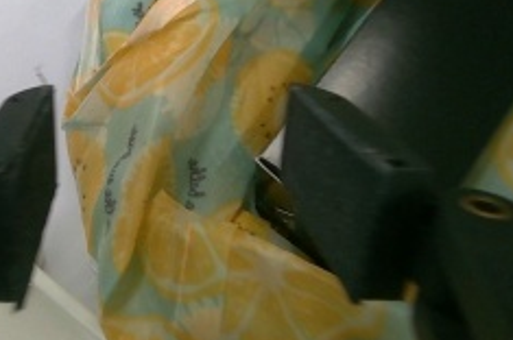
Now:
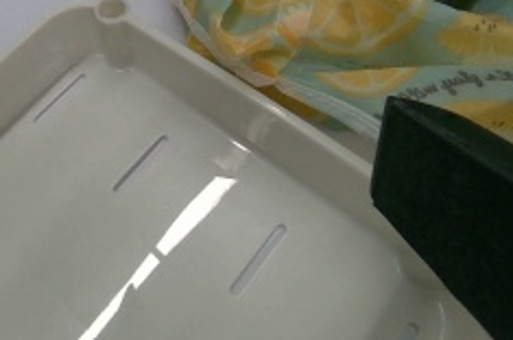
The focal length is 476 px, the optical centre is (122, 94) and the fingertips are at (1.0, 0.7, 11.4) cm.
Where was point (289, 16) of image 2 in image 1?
[190, 316]
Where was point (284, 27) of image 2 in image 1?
[185, 333]
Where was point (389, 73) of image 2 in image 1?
out of view
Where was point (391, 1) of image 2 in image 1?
[332, 297]
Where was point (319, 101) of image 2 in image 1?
out of view
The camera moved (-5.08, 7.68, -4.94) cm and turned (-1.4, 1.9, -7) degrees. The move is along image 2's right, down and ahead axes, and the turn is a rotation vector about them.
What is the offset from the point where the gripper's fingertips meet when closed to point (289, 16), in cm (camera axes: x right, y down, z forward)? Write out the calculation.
Same point in image 1: (190, 316)
Lens distortion: small
Without the rotation = (190, 316) rotated by (1.4, -1.9, 7) degrees = (147, 307)
Parallax in y = 307 - 16 = 291 px
Pixels from centre = 307 - 94 = 213 px
Depth = (focal length · move down - pixels from centre · move ahead) / parallax = (476 · 7.68 - 213 · (-4.94)) / 291 = (3655.68 - (-1052.22)) / 291 = 4707.9 / 291 = 16.2 cm
Right of the camera = (x - centre x) · depth / focal length = (289 - 122) · 16.2 / 476 = 5.7 cm
Down from the camera = (y - centre y) · depth / focal length = (16 - 94) · 16.2 / 476 = -2.7 cm
From the fingertips = (right, down, depth) - fingertips = (5.7, -2.7, 16.2) - (1.0, 0.7, 11.4) = (4.7, -3.4, 4.8) cm
Between the fingers? no
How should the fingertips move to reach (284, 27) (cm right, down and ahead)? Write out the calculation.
Same point in image 1: (185, 333)
Lens distortion: small
Without the rotation = (185, 333) rotated by (1.4, -1.9, 7) degrees = (140, 323)
Parallax in y = 323 - 27 = 296 px
Pixels from centre = 323 - 94 = 229 px
Depth = (focal length · move down - pixels from centre · move ahead) / parallax = (476 · 7.68 - 229 · (-4.94)) / 296 = (3655.68 - (-1131.26)) / 296 = 4786.94 / 296 = 16.2 cm
Right of the camera = (x - centre x) · depth / focal length = (284 - 122) · 16.2 / 476 = 5.5 cm
Down from the camera = (y - centre y) · depth / focal length = (27 - 94) · 16.2 / 476 = -2.3 cm
From the fingertips = (right, down, depth) - fingertips = (5.5, -2.3, 16.2) - (1.0, 0.7, 11.4) = (4.5, -3.0, 4.8) cm
Between the fingers? no
